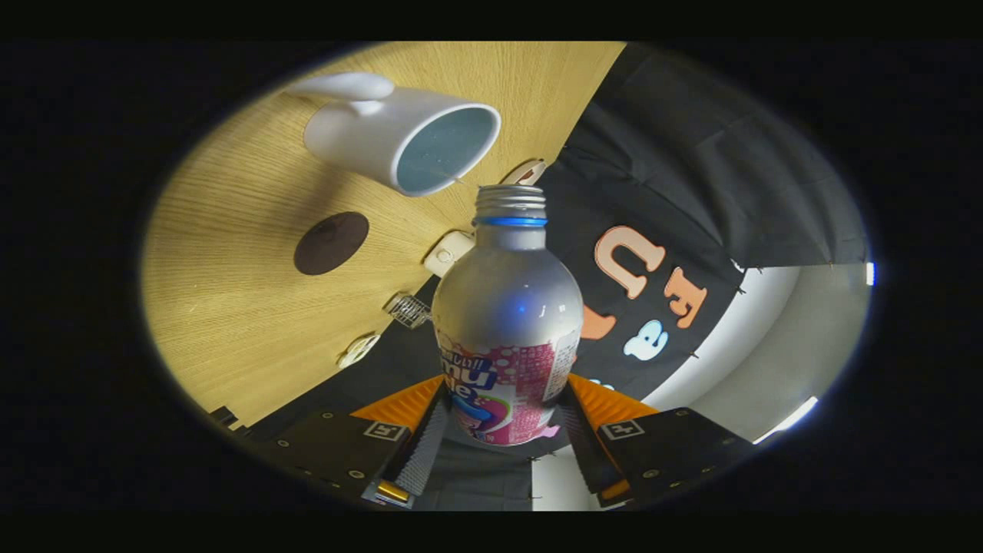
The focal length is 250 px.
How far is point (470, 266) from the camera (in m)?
0.10
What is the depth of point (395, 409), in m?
0.09
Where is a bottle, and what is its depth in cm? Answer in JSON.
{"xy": [507, 312], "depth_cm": 8.7}
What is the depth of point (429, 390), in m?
0.12
